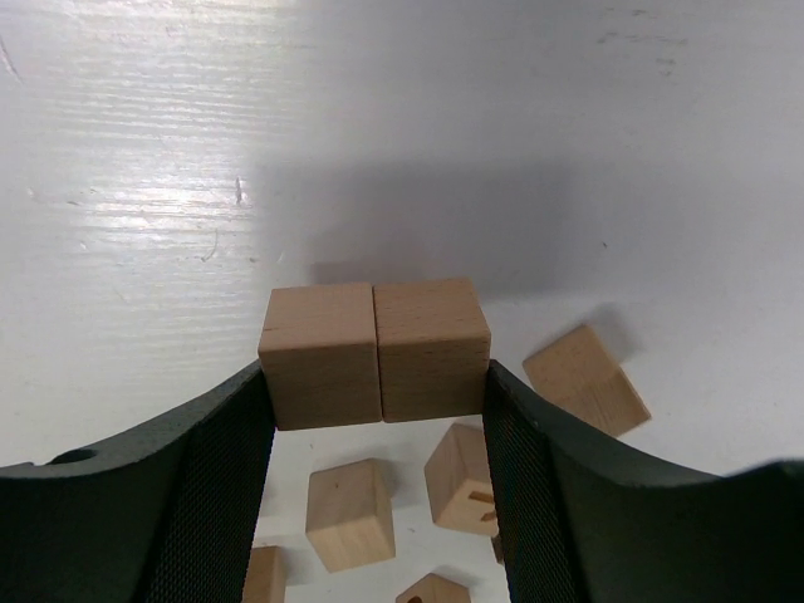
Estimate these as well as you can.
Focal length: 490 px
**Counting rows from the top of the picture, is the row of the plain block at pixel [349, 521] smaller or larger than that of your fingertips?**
The row number is larger for the plain block at pixel [349, 521].

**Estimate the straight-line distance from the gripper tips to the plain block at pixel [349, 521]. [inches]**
The gap between the jaw tips and the plain block at pixel [349, 521] is about 3.1 in.

